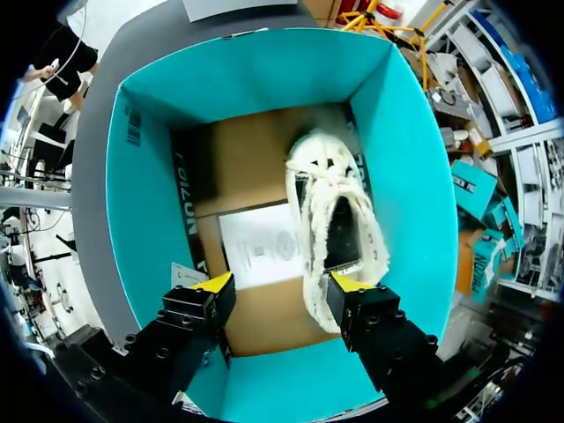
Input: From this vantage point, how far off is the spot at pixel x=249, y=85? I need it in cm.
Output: 18.1 centimeters
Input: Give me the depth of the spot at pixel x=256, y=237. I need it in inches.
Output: 10.0 inches
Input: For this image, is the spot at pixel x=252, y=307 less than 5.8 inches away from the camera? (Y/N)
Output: N
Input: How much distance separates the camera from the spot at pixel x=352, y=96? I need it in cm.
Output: 22.3 centimeters
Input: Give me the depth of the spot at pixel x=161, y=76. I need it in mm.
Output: 115 millimeters
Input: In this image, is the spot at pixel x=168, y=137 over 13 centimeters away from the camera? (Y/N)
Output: Y
